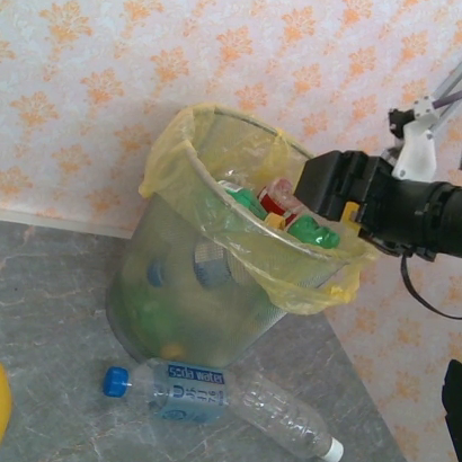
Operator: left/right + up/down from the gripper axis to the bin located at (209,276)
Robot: Left 1.5 cm, down 18.9 cm
